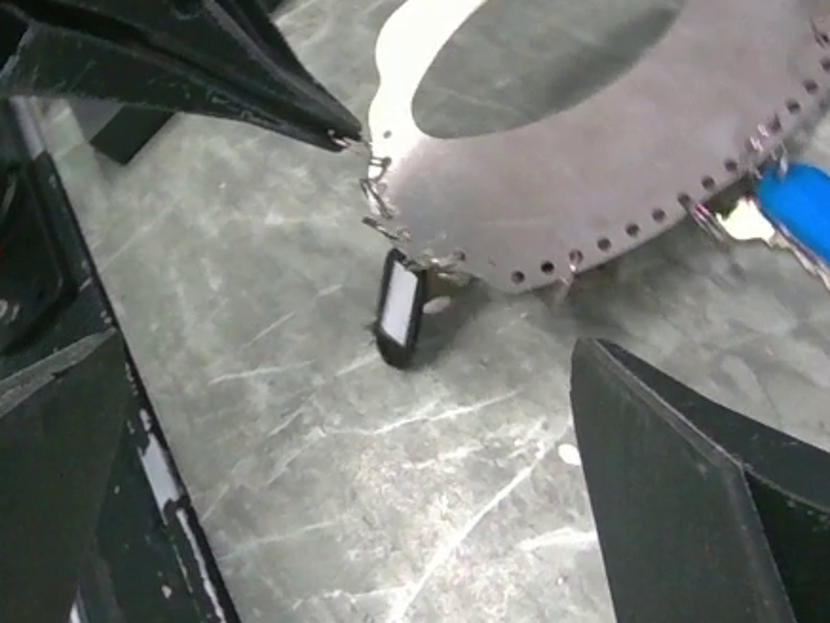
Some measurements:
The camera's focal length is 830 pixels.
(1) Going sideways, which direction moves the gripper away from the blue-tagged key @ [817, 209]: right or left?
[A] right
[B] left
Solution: [B] left
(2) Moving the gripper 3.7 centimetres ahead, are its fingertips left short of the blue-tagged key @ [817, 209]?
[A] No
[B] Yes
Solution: [B] Yes
